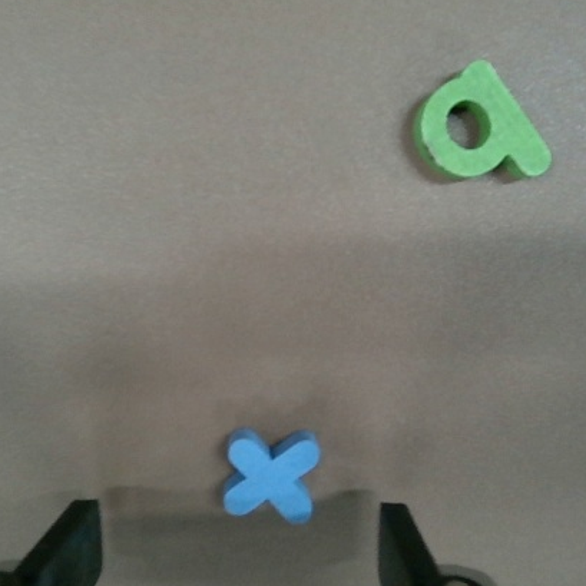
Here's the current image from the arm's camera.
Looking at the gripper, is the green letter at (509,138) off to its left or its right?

right

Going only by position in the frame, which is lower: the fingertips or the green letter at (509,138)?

the fingertips

